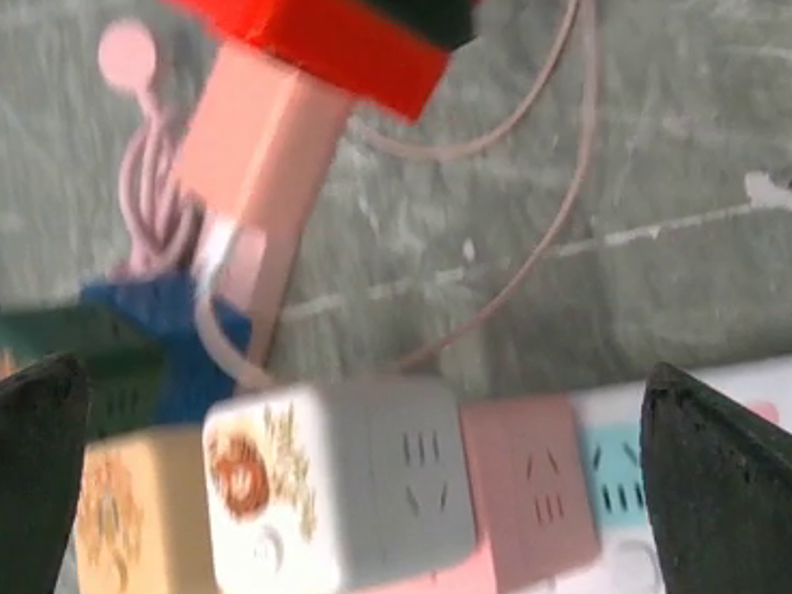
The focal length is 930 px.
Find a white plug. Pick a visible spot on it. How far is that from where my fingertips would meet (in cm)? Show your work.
Where the fingertips would meet: pixel (363, 379), depth ≈ 14.9 cm
White plug: pixel (338, 470), depth ≈ 24.2 cm
Ahead = object depth - fingertip depth = 24.2 - 14.9 = 9.3 cm
Right of the fingertips ≈ -1.0 cm
Down from the fingertips ≈ 3.5 cm
Distance = sqrt(ahead^2 + right^2 + down^2) = sqrt(9.3^2 + (-1.0)^2 + 3.5^2) = 10.0 cm
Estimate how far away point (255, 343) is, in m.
0.465
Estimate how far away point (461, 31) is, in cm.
23.4
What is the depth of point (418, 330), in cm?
41.5
